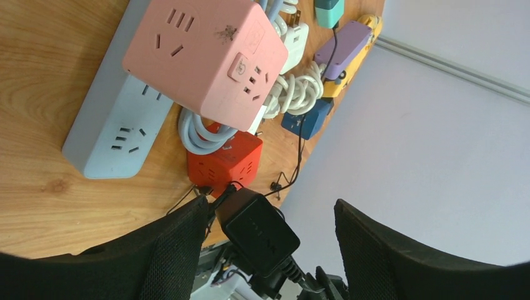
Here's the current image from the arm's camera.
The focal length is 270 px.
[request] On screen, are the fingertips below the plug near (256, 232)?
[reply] No
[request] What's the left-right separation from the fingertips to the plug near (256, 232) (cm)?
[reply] Left: 0.6 cm
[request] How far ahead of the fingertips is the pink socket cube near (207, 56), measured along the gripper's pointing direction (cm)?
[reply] 3.2 cm
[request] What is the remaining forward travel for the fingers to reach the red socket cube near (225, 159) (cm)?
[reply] 8.3 cm
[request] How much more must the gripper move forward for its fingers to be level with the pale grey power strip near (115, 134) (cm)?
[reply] 3.0 cm
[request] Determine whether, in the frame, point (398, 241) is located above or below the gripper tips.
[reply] Below
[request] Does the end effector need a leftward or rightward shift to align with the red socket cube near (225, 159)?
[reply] Left
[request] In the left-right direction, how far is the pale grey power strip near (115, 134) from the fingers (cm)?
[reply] Left: 9.4 cm
